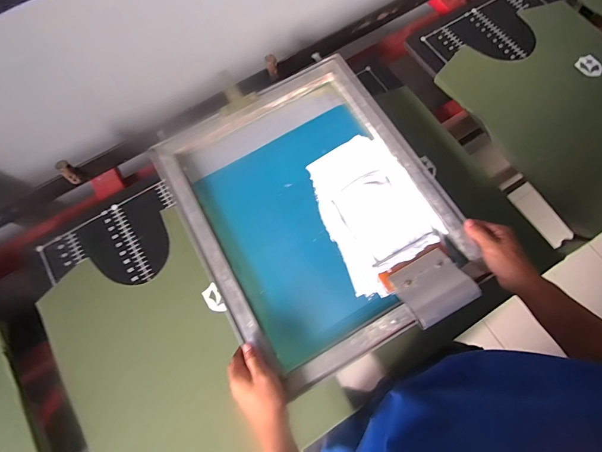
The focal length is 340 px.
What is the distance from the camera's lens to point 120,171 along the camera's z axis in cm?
77.6

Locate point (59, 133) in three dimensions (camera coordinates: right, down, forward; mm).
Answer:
(-523, -201, 761)

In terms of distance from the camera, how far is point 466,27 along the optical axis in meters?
0.805

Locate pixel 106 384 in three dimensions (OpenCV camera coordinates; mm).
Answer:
(-335, 273, 601)

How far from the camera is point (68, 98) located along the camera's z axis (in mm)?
740

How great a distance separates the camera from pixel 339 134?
672 mm

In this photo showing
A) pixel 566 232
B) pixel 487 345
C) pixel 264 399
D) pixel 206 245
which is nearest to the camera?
pixel 264 399

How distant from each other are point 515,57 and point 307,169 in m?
0.572

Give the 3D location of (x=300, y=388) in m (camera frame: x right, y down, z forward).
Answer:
(0.000, 0.242, 0.512)

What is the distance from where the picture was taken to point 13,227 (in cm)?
83.6

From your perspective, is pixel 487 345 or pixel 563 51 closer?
pixel 563 51

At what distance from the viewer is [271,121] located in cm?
68.3

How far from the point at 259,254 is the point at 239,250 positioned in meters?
0.035

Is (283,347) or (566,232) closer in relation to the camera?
(283,347)

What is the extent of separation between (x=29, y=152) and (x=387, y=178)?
0.746 metres

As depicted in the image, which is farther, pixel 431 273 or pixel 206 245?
pixel 206 245

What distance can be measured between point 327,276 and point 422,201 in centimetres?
21.3

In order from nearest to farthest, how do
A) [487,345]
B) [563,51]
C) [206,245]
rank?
[206,245] → [563,51] → [487,345]

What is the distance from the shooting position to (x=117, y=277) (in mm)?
663

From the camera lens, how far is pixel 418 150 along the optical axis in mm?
768

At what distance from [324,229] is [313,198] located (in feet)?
0.206

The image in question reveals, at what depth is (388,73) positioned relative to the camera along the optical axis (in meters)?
0.794

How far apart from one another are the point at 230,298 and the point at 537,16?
3.029 feet
